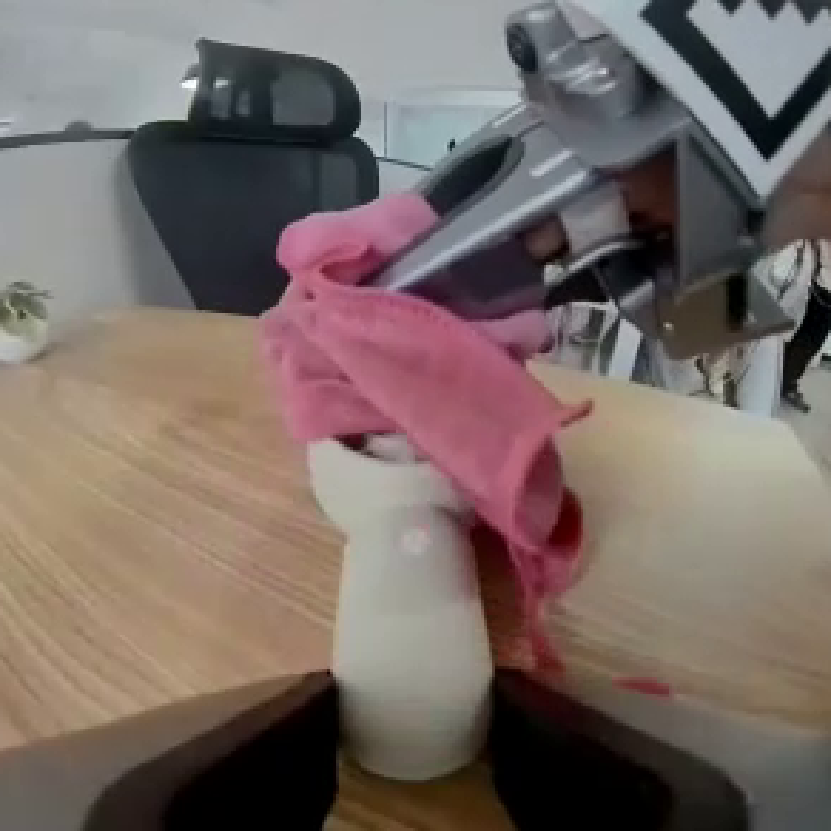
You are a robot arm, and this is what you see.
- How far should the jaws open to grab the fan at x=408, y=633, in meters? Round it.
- 0.04 meters, roughly.
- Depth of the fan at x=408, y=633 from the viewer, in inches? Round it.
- Depth: 4 inches.
